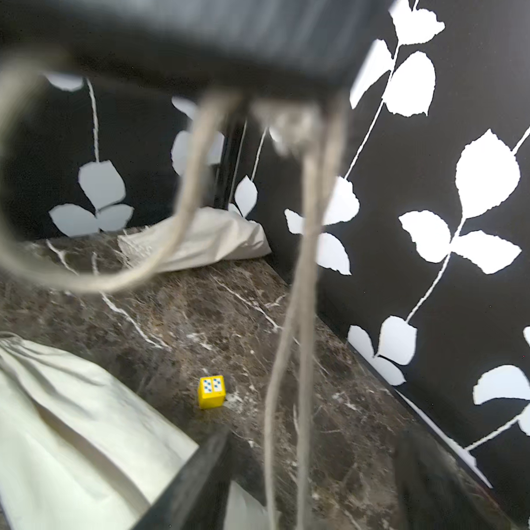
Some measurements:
The small yellow cube seen at 212,385 — how far ahead of the fingertips along the approach axis? Tell me briefly.
Approximately 22.8 cm.
Is the small yellow cube seen at 212,385 located at the right of the gripper, in this picture?
no
